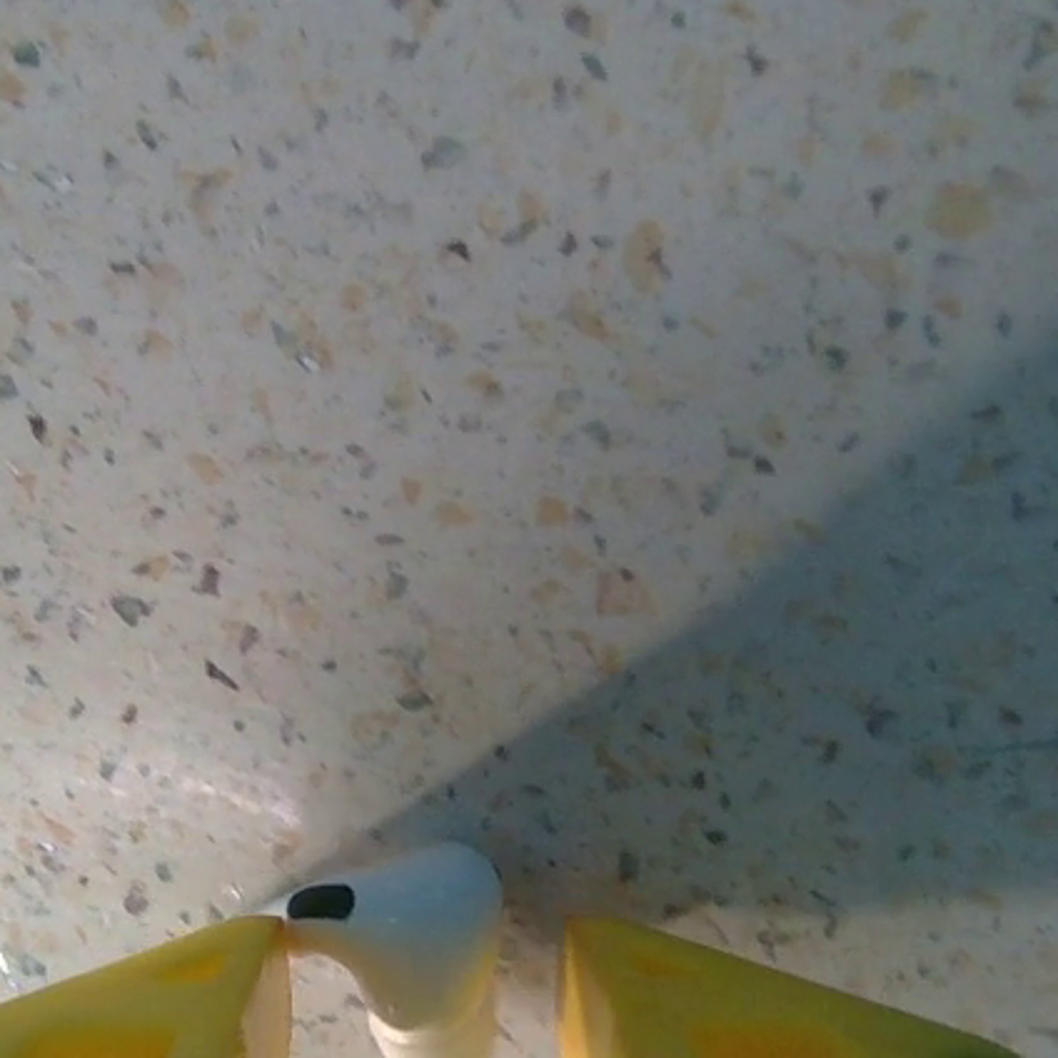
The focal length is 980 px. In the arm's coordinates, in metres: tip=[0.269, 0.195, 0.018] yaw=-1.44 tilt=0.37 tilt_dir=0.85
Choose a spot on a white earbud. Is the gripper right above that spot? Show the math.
White earbud: at (410, 949)
Spot straight below the gripper: (422, 966)
Error right in the picture ≈ 0.001 m
Error up in the picture ≈ 0.004 m
Picture right, in the arm's axes = (cos(yaw), sin(yaw)) = (cos(-1.44), sin(-1.44)) = (0.130, -0.991)
Picture up, in the arm's axes = (-sin(yaw), cos(yaw)) = (0.991, 0.130)
Move = error right · picture right + error up · picture up = 0.001 · (0.130, -0.991) + 0.004 · (0.991, 0.130) = (0.004, 0.000) m
Target = tip + move = (0.269, 0.195) + (0.004, 0.000) = (0.273, 0.195) m
Length of the move = √(0.004² + 0.000²) = 0.004 m
Lined up (within 0.02 m)? 0.004 < 0.02, so yes
